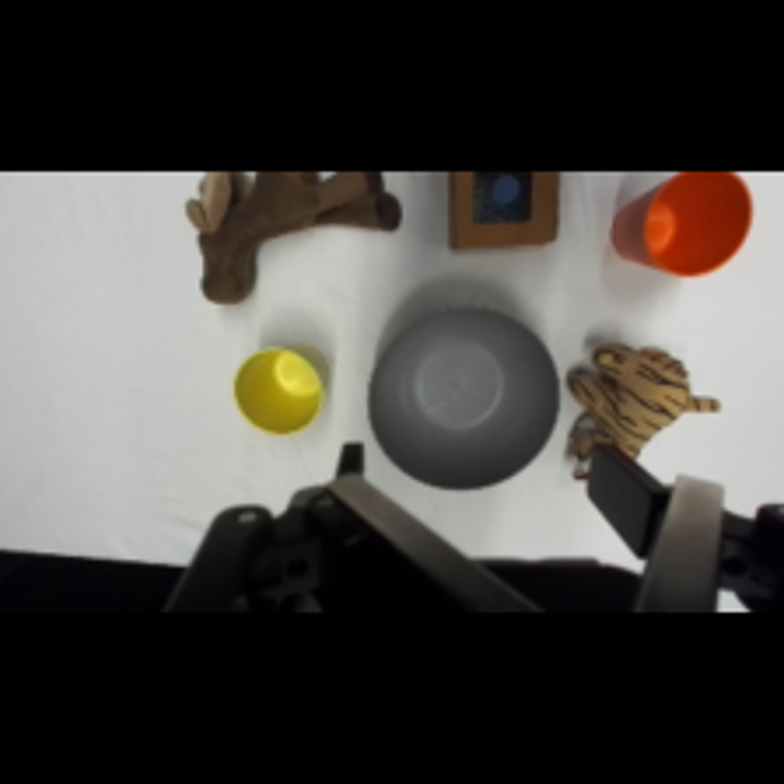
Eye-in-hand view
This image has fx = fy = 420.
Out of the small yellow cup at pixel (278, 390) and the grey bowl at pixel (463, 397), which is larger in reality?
the grey bowl
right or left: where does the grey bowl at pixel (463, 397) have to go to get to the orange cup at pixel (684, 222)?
right
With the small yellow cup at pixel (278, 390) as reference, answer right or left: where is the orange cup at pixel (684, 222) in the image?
right
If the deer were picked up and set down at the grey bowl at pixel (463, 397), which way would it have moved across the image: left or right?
right
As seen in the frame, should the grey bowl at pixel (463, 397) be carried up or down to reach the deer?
up
